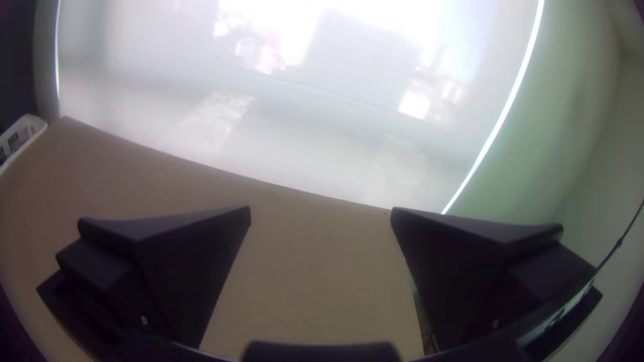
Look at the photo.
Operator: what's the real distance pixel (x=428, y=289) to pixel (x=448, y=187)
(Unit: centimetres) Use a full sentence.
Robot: A straight line from pixel (x=428, y=289) to pixel (x=448, y=187) would be 75.0 cm long.
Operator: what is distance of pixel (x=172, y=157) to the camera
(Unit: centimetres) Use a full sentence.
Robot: Relative to the camera, pixel (x=172, y=157) sits at a depth of 50.2 cm.
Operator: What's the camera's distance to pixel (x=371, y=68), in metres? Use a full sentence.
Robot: The camera sees pixel (x=371, y=68) at a depth of 0.529 m.
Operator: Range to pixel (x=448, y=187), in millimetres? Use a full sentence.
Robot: Pixel (x=448, y=187) appears at a camera distance of 705 mm.
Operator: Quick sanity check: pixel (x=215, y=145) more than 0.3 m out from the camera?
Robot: yes
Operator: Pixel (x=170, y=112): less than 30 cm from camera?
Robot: no
